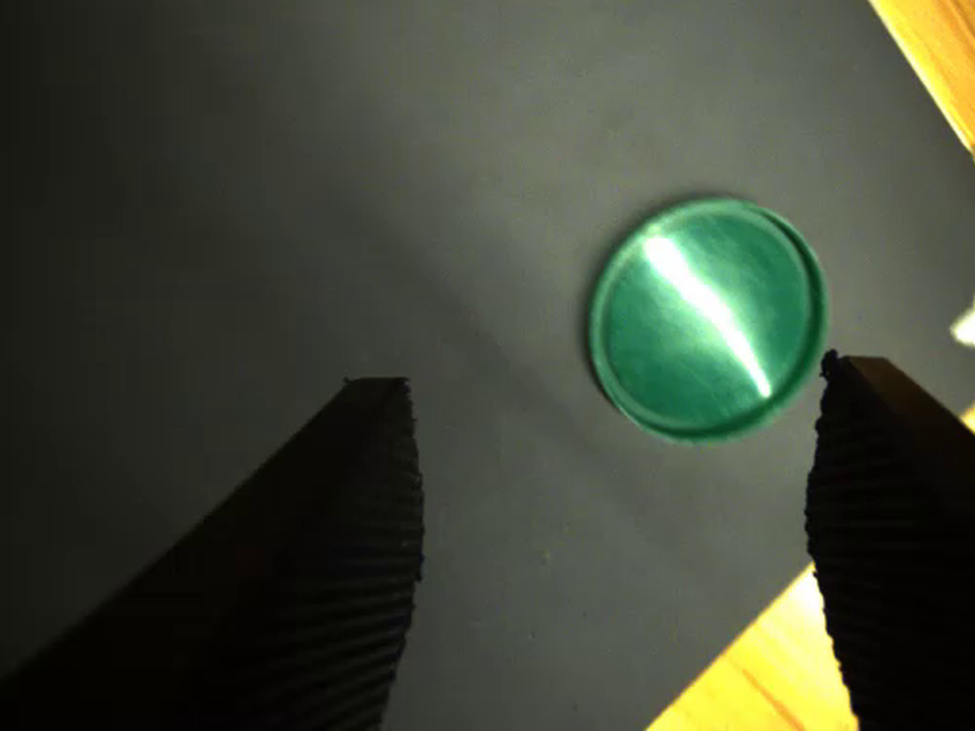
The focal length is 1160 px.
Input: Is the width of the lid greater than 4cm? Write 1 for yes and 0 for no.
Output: 1
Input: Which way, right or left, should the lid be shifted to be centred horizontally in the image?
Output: left
